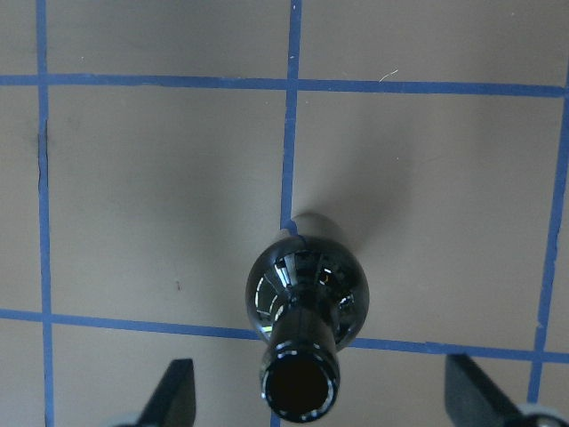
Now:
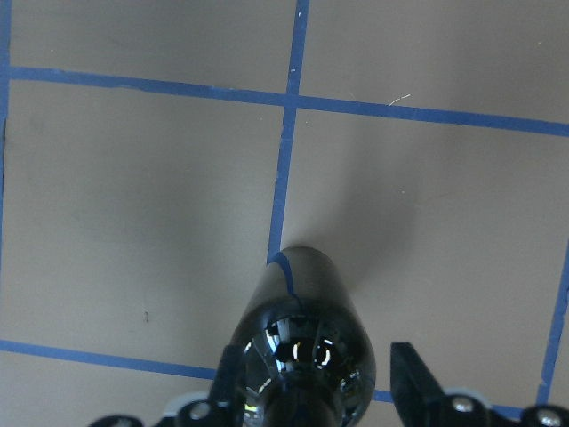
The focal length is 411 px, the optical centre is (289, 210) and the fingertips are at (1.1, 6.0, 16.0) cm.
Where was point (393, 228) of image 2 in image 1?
[391, 191]
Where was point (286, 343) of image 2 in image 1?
[292, 272]
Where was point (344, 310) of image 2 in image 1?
[342, 247]
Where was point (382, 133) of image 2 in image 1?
[375, 107]
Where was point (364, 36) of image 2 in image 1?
[353, 22]
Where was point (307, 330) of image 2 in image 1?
[310, 261]
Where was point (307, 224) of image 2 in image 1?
[313, 193]
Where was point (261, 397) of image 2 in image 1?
[272, 315]
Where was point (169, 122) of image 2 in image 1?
[187, 112]
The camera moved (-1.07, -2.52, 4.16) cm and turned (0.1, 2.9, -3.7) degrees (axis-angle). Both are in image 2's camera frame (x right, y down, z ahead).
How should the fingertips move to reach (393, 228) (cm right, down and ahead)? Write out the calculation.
In image 1: (391, 191)
Lens distortion: small
With the camera's turn undone = (391, 191) rotated by (-0.1, -2.9, 3.7) degrees = (370, 198)
Shift in y = 198 - 228 = -30 px
Pixels from centre = 198 - 210 = -12 px
Depth = (focal length × move down - pixels from centre × move ahead) / shift = (411 × (-2.52) - (-12) × 4.16) / (-30) = (-1035.72 - (-49.92)) / (-30) = -985.8 / (-30) = 32.9 cm
Right of the camera = (x - centre x) × depth / focal length = (393 - 289) × 32.9 / 411 = 8.3 cm
Down from the camera = (y - centre y) × depth / focal length = (228 - 210) × 32.9 / 411 = 1.4 cm
Offset = (right, down, depth) - fingertips = (8.3, 1.4, 32.9) - (1.1, 6.0, 16.0) = (7.2, -4.6, 16.9) cm
Would closing now pinch that exact spot? no
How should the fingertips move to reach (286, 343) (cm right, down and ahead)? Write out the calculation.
In image 1: (292, 272)
Lens distortion: small
With the camera's turn undone = (292, 272) rotated by (-0.1, -2.9, 3.7) degrees = (267, 272)
Shift in y = 272 - 343 = -71 px
Pixels from centre = 272 - 210 = 62 px
Depth = (focal length × move down - pixels from centre × move ahead) / shift = (411 × (-2.52) - 62 × 4.16) / (-71) = (-1035.72 - 257.92) / (-71) = -1293.64 / (-71) = 18.2 cm
Right of the camera = (x - centre x) × depth / focal length = (286 - 289) × 18.2 / 411 = -0.1 cm
Down from the camera = (y - centre y) × depth / focal length = (343 - 210) × 18.2 / 411 = 5.9 cm
Offset = (right, down, depth) - fingertips = (-0.1, 5.9, 18.2) - (1.1, 6.0, 16.0) = (-1.2, -0.1, 2.2) cm
Would closing now pinch that exact spot? no
